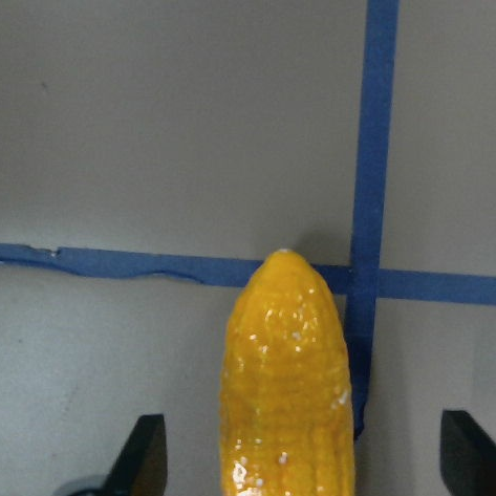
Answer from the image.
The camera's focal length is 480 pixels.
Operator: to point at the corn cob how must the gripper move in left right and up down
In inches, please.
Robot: Go 0.3in to the left and 0.8in up.
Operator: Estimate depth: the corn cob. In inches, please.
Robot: I'd estimate 4.8in.
